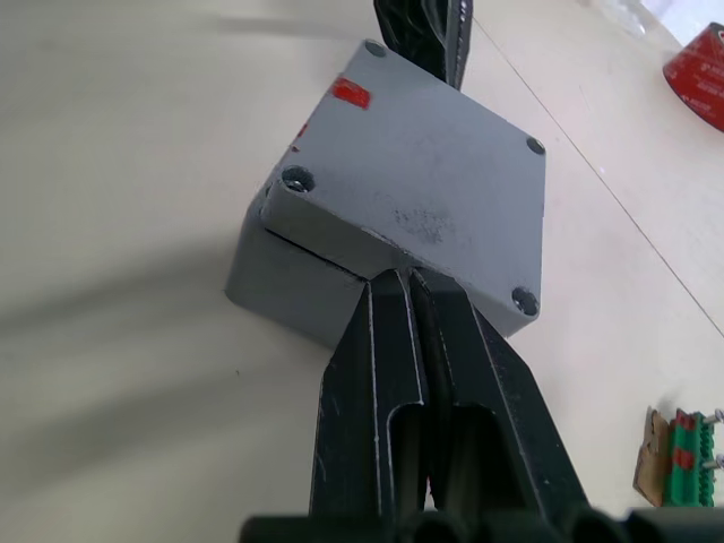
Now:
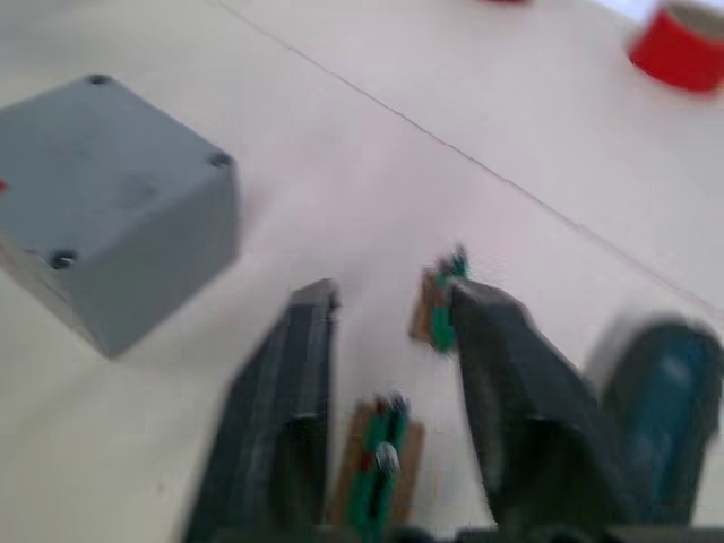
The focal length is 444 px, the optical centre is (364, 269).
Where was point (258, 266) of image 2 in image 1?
hidden
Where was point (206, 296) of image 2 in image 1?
hidden
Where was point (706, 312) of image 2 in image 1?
out of view
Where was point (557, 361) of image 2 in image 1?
on the gripper
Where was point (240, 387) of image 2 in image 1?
on the gripper
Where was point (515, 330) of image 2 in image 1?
on the gripper
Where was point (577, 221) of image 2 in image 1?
out of view
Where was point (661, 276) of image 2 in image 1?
out of view
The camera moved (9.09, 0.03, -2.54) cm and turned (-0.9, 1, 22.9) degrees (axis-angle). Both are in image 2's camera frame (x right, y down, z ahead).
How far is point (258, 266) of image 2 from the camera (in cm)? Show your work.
Same point in image 1: hidden, so can't triangulate
Depth by eye ≈ 20.5 cm
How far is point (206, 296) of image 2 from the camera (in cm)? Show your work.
Same point in image 1: hidden, so can't triangulate
Depth by eye ≈ 19.0 cm
